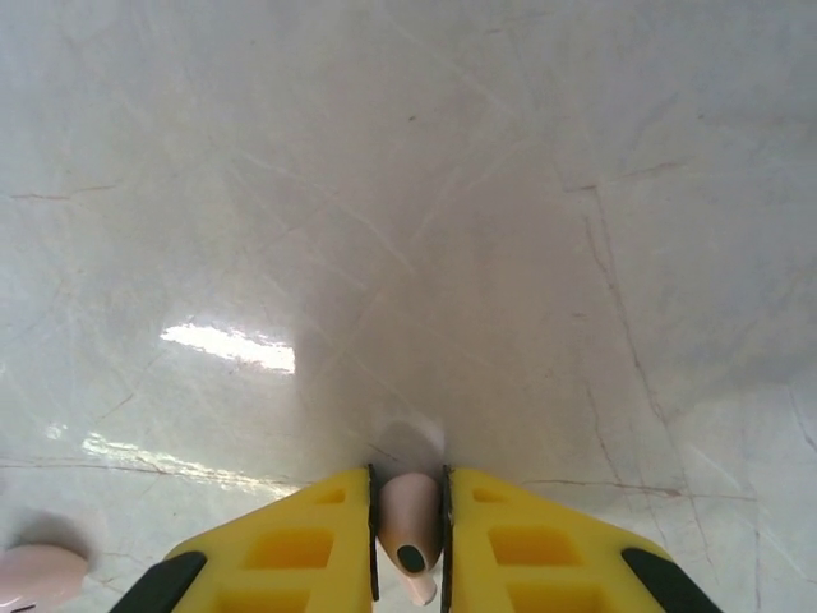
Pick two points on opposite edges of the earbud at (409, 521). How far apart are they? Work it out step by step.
Physical size ≈ 1.6 cm
Edges: (409, 473), (409, 577)
Size in pixels = 577 − 473 = 104 px
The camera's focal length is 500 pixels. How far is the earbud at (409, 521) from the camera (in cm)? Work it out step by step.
Depth = focal length × physical size ÷ size in pixels = 500 × 1.6 ÷ 104 = 7.7 cm
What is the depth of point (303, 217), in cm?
7.4
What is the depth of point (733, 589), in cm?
9.7
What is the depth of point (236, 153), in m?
0.071
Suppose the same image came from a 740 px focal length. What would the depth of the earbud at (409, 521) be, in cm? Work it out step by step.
Depth = focal length × physical size ÷ size in pixels = 740 × 1.6 ÷ 104 = 11.4 cm
